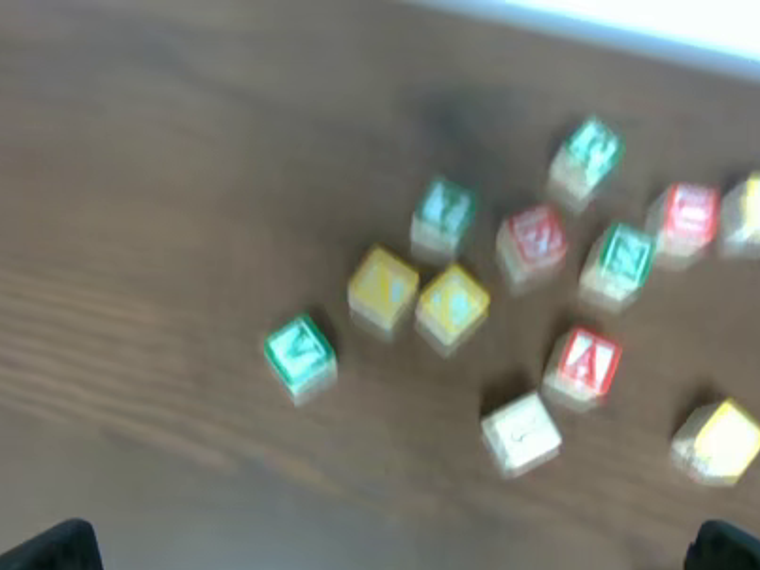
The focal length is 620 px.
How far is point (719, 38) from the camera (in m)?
0.427
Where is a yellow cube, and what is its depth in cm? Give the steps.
Pixel: (381, 285)
Endpoints: (355, 276), (408, 308)
Span in the image = √((408 − 355)² + (308 − 276)²) = 62 px
Actual span ≈ 3.5 cm
Depth = focal length × actual span ÷ span in the image = 620 × 3.5 ÷ 62 = 35.0 cm
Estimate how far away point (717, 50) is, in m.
0.433
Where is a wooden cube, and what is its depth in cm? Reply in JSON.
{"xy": [721, 435], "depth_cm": 33.3}
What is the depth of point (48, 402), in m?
0.343
